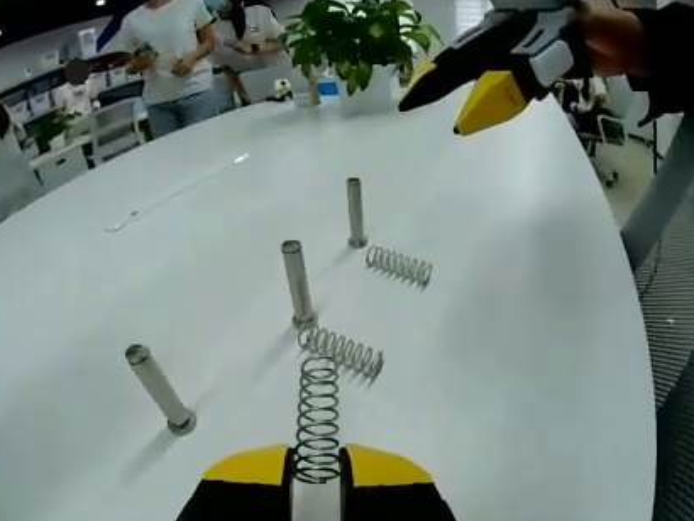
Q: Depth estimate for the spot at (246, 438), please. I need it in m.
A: Around 0.159 m
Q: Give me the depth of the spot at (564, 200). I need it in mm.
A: Around 369 mm
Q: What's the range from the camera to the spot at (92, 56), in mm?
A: Around 3570 mm
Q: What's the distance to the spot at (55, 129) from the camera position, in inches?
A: Around 91.1 in
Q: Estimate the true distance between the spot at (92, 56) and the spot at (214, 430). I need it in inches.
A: Around 228.8 in
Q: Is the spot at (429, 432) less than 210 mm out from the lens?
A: Yes
